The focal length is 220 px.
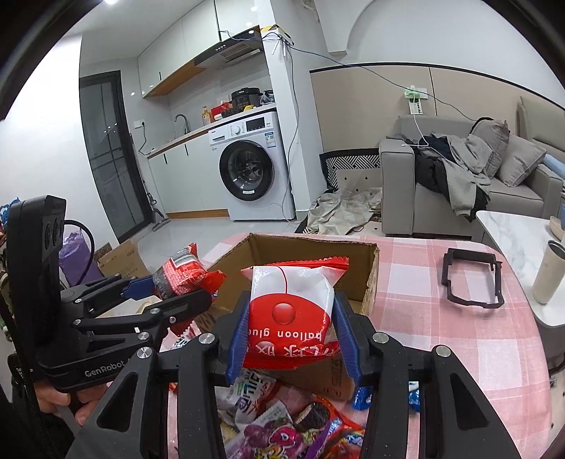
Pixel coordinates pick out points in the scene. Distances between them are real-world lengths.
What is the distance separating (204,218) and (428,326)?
2.896 meters

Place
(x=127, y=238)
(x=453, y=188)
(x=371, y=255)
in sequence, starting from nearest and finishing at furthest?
(x=371, y=255), (x=453, y=188), (x=127, y=238)

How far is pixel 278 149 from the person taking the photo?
186.4 cm

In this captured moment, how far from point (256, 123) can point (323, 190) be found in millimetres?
1079

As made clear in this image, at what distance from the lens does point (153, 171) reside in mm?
2594

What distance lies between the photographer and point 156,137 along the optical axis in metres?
2.514

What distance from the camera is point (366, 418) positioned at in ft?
0.599

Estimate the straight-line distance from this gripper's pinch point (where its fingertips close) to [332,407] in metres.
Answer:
0.164

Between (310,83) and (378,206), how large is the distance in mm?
1551

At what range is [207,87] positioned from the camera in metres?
2.195

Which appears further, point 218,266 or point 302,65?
point 302,65

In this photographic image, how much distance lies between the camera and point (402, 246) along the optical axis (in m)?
0.461

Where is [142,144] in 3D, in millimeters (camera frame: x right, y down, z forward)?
(-2175, -1450, 2332)

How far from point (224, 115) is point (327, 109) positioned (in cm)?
116.3

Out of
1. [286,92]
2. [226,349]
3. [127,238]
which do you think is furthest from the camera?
[127,238]

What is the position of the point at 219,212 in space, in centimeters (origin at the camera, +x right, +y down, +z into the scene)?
(-93.4, -41.2, 263.8)

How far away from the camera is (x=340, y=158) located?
2291 millimetres

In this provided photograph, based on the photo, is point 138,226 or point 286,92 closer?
point 286,92

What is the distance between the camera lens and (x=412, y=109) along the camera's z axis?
1.643 metres

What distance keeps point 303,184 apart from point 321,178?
1.551 ft

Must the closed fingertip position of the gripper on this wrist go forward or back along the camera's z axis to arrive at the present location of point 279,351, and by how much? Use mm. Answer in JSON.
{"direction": "back", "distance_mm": 29}

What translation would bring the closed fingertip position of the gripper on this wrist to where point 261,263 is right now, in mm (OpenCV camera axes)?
(-58, -2, 264)

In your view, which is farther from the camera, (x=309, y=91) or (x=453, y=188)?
(x=309, y=91)

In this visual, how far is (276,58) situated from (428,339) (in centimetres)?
214.2

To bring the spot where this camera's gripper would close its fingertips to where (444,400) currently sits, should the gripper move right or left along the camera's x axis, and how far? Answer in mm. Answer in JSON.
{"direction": "right", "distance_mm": 47}

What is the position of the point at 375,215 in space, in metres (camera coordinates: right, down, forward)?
(0.721, -0.255, 1.795)

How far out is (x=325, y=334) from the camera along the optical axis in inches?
4.07
